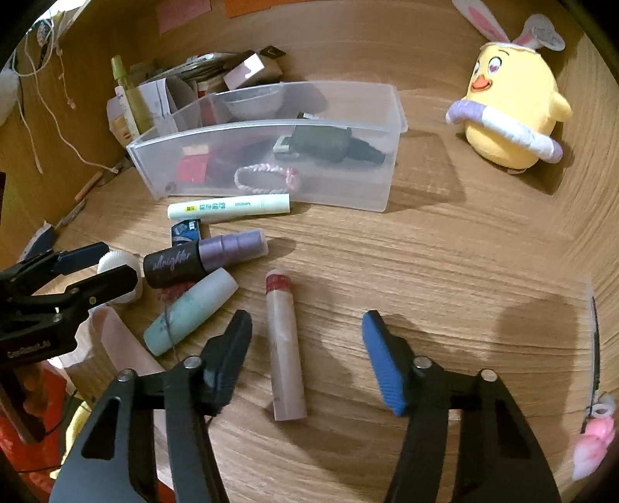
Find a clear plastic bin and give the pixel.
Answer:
(395, 116)

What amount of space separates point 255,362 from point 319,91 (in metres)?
0.287

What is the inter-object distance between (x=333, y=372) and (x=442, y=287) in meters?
0.085

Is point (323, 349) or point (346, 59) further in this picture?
point (346, 59)

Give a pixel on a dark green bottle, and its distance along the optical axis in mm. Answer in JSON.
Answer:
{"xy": [321, 143], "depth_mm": 145}

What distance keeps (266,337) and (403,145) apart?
0.264m

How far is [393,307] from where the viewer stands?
0.130 meters

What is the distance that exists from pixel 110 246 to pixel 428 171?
0.354 metres

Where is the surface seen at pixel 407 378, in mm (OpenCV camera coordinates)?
(34, 40, 67)

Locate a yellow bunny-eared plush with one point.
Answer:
[515, 112]

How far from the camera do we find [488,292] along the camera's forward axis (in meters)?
0.125

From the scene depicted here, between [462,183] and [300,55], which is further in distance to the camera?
[300,55]

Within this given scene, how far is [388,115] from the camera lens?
0.234m

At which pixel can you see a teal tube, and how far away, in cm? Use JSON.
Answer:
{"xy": [189, 312], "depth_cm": 12.7}

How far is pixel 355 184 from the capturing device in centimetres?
16.6

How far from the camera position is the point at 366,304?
134 millimetres

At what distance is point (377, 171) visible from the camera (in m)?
0.152

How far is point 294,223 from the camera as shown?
0.601 feet

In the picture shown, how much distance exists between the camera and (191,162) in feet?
0.603

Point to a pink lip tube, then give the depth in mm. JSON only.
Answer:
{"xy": [284, 348], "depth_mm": 111}

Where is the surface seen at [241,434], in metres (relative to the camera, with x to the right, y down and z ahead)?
(-0.032, 0.089, 0.093)

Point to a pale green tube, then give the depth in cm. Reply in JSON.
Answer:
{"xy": [228, 207], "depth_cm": 18.0}

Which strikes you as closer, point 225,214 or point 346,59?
point 225,214
